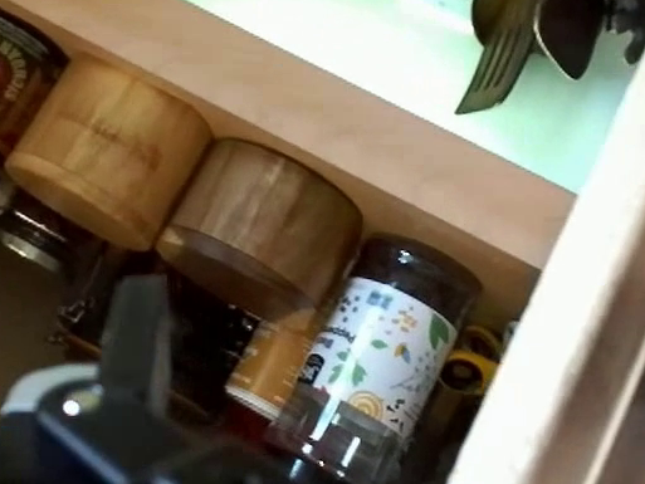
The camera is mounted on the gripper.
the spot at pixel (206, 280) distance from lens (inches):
19.7
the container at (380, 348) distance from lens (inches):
18.8
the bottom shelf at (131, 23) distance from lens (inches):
17.3
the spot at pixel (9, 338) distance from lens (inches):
26.1
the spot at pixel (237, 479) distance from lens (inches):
3.6
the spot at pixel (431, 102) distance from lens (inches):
30.8
